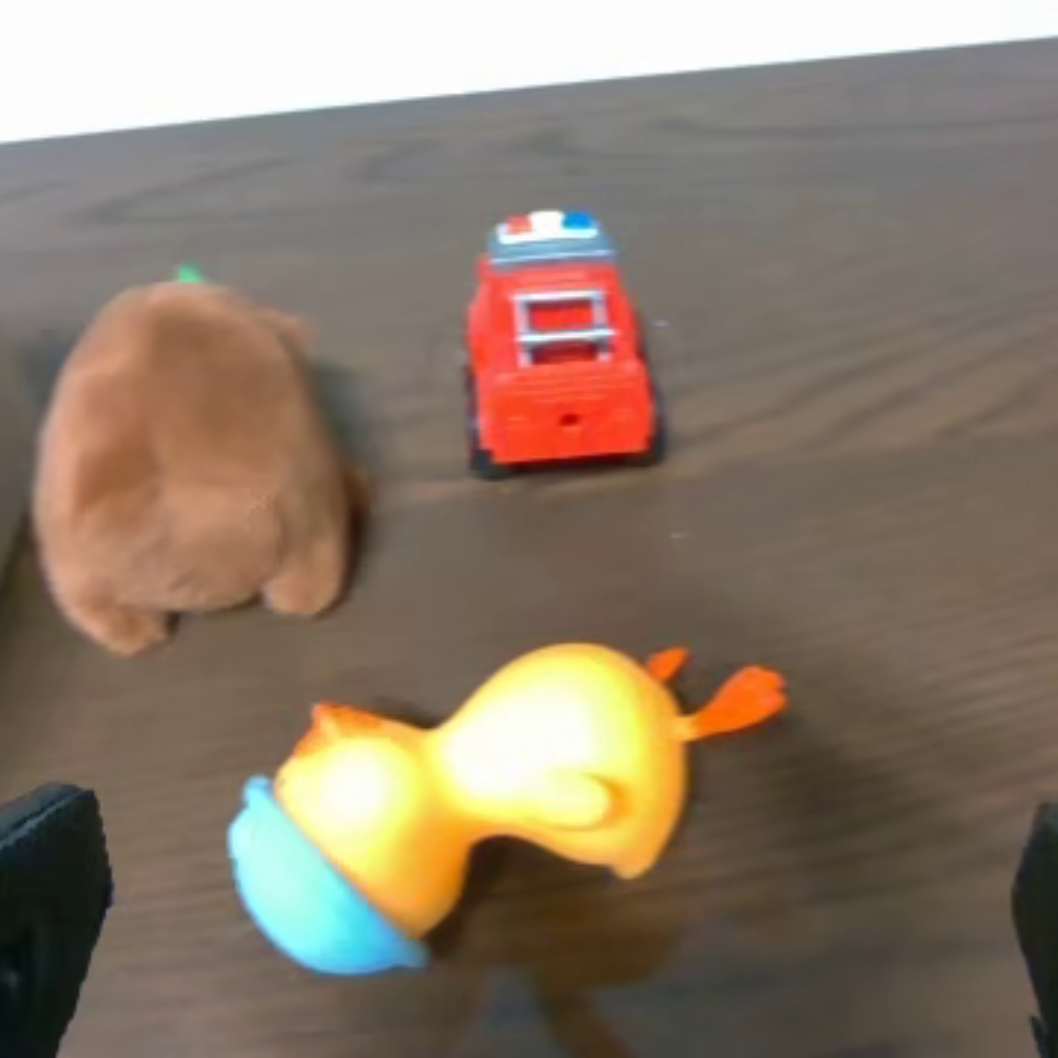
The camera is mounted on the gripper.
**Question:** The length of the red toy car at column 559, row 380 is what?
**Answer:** It comes to about 8.4 cm.

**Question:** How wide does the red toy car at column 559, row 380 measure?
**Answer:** 5.6 cm or so.

